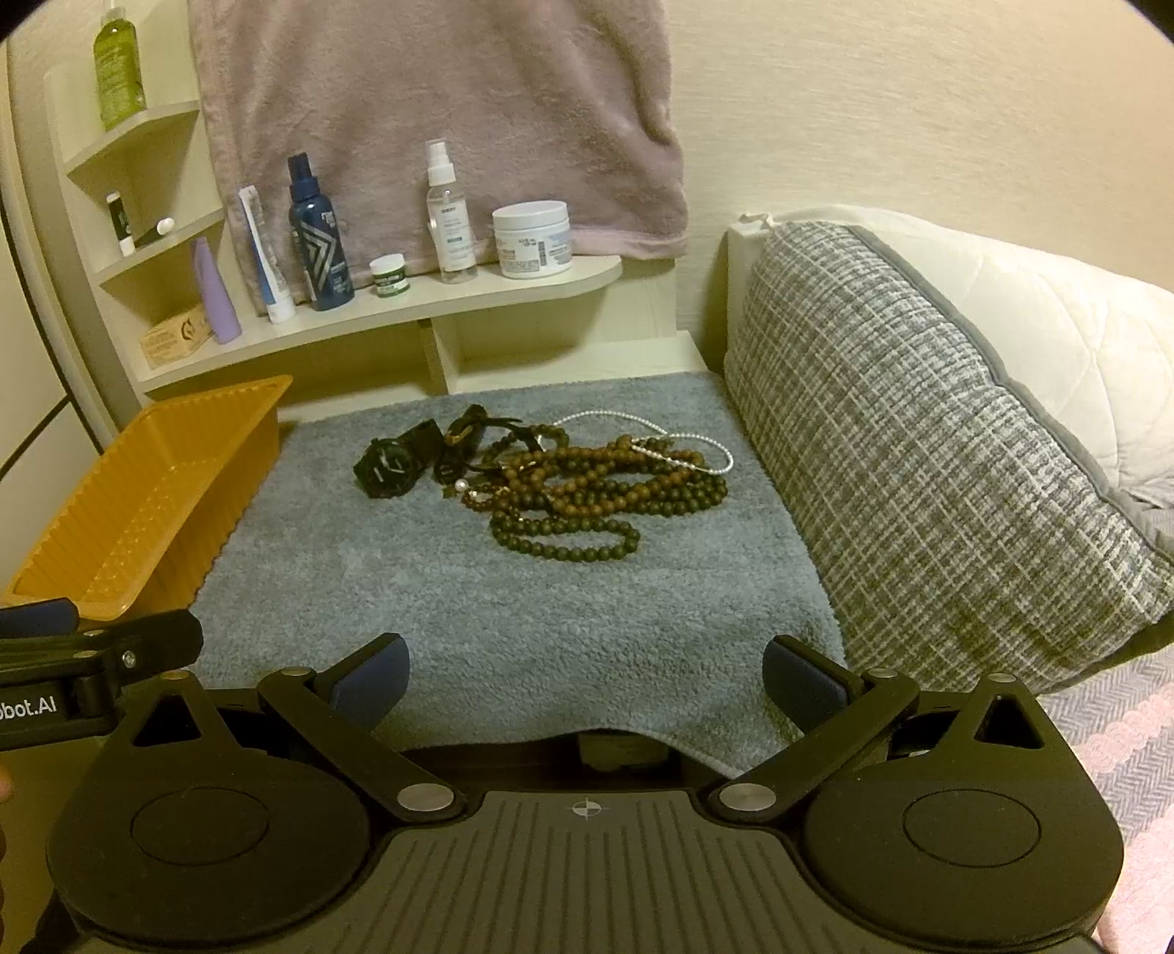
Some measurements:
Prompt: From the viewpoint of someone looking back toward the camera, is the orange plastic tray at (144, 525) on their left or right?
Response: Right

Prompt: Would the test x < width / 2 evaluate to true for the black wristwatch at (393, 465)?
Response: Yes

